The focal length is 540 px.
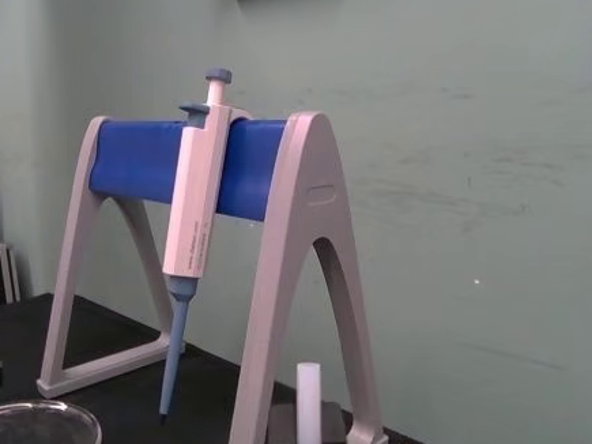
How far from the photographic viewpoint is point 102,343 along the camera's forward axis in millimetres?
647

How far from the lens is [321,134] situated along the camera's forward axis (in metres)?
0.34

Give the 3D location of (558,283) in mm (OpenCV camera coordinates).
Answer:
(301, 71, 625)

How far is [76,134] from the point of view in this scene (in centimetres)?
126.4

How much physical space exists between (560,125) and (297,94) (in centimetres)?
37.4

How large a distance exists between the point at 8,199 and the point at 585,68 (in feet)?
5.11

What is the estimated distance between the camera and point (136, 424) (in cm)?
47.3

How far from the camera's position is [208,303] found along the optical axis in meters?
1.02

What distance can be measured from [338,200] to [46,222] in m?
1.31

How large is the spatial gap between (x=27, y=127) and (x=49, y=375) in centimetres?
111.5

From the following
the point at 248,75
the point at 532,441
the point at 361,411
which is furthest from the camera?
the point at 248,75

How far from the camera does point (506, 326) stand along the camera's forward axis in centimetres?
67.2

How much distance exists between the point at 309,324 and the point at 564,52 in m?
0.52

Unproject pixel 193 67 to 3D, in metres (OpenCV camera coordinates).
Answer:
(-0.185, -0.279, 0.960)

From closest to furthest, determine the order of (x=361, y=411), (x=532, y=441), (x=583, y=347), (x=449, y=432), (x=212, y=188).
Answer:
(x=212, y=188)
(x=361, y=411)
(x=583, y=347)
(x=532, y=441)
(x=449, y=432)

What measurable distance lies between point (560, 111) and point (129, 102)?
32.32 inches

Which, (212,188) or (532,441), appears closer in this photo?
(212,188)

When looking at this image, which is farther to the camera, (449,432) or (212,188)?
(449,432)

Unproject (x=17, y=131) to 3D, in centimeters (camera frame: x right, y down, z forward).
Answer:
(-78.7, -25.6, 147.4)

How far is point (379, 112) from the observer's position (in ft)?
2.42

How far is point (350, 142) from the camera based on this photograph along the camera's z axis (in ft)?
2.54

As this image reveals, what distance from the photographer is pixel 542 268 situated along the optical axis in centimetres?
63.3
